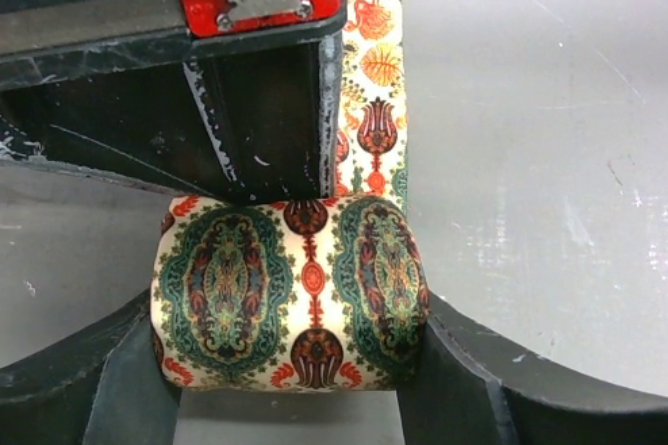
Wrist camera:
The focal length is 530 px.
**Question:** will need to grip the fabric seen at (296, 295), how wide is it
**Answer:** Roughly 40 millimetres

**Question:** How long do you think the fabric seen at (296, 295) is?
**Answer:** Roughly 58 millimetres

**Question:** What's the distance to the fabric seen at (296, 295) from the camera position?
**Answer:** Roughly 111 millimetres

